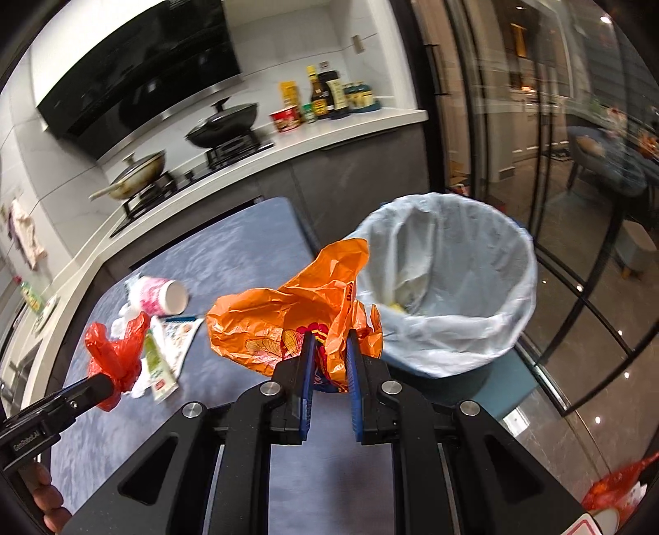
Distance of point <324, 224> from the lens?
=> 93.1 centimeters.
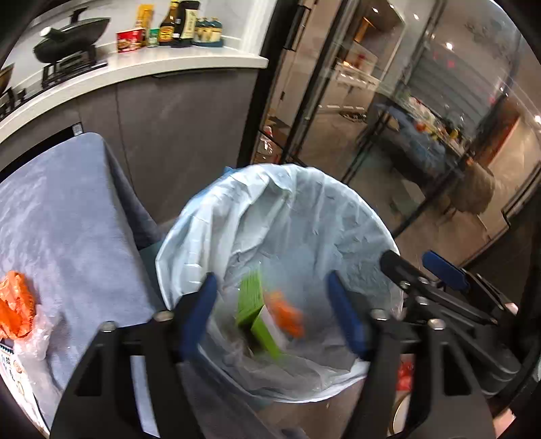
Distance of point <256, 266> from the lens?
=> 41.7 centimeters.
